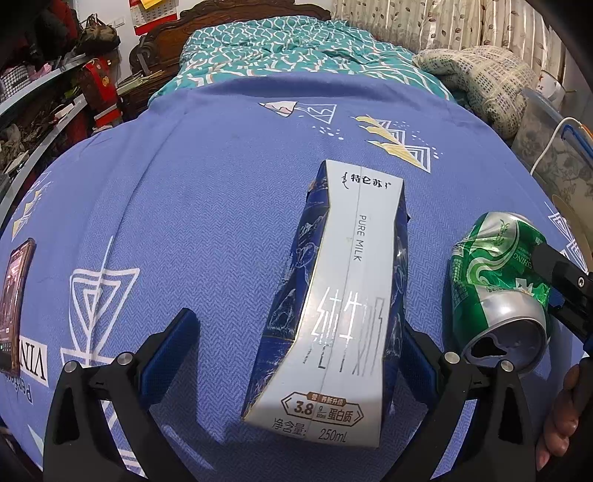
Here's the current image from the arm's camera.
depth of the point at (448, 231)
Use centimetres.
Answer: 15
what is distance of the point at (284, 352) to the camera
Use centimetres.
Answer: 7
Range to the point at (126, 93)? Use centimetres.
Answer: 101
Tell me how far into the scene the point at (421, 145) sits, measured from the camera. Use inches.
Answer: 9
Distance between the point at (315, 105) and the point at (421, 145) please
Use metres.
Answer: 0.17
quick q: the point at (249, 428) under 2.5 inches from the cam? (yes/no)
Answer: no
